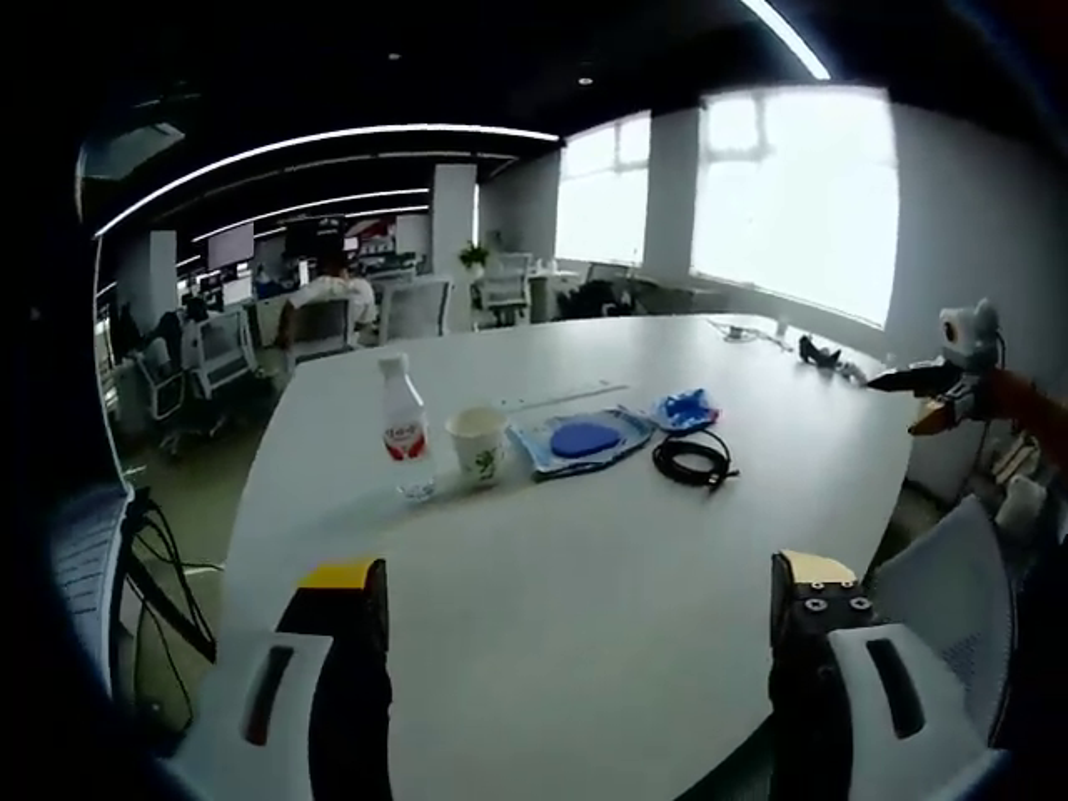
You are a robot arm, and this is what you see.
- Tell me how wide the paper cup is. (Unit: inches)
= 2.4
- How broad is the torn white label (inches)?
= not in view
- Find a blue packet. Give the pixel, then the depth in inches.
= (685, 409), 24.1 in
- Give the pixel coordinates of the red label.
= (403, 431)
